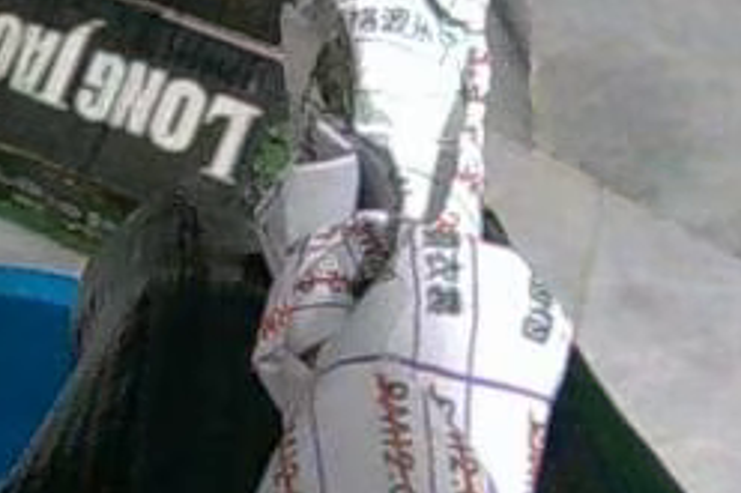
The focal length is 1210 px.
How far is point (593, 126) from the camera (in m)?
0.76
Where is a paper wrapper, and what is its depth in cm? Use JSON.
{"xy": [413, 342], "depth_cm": 6.0}
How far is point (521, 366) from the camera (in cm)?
6.1
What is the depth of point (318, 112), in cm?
7.0
